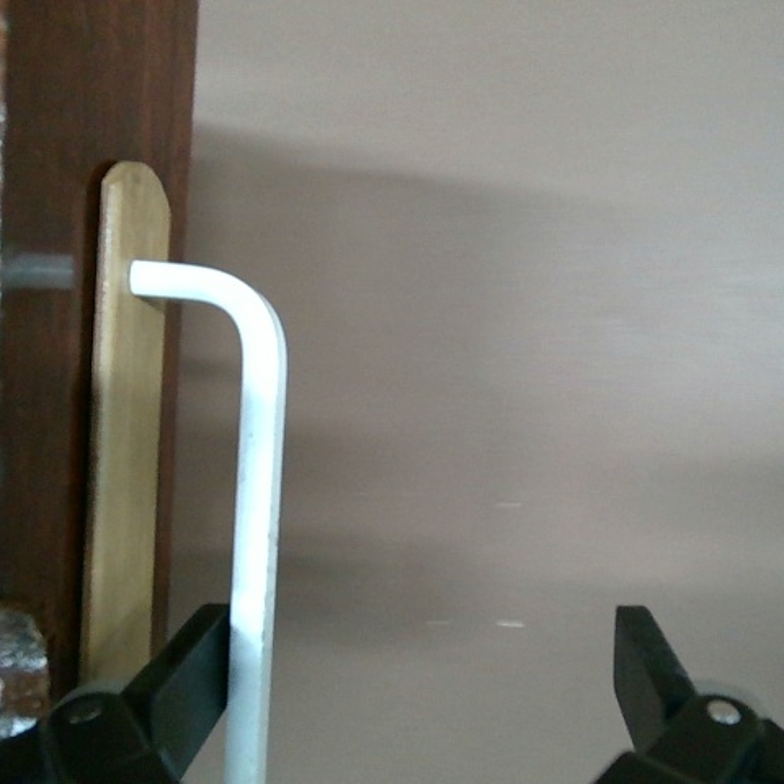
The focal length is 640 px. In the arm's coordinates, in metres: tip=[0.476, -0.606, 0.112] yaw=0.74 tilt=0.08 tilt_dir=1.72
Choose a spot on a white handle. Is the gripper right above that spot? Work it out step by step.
White handle: at (260, 490)
Where the gripper would land: (432, 534)
Error right in the picture ~ -0.033 m
Error up in the picture ~ 0.044 m
Picture right, in the arm's axes = (cos(yaw), sin(yaw)) = (cos(0.74), sin(0.74)) = (0.738, 0.674)
Picture up, in the arm's axes = (-sin(yaw), cos(yaw)) = (-0.674, 0.738)
Move = error right * picture right + error up * picture up = -0.033 * (0.738, 0.674) + 0.044 * (-0.674, 0.738) = (-0.054, 0.010) m
New position = tip + move = (0.476, -0.606) + (-0.054, 0.010) = (0.422, -0.596) m
Distance to move = sqrt((-0.054)**2 + 0.010**2) = 0.055 m
Lined up (within 0.02 m)? 0.055 >= 0.02, so no
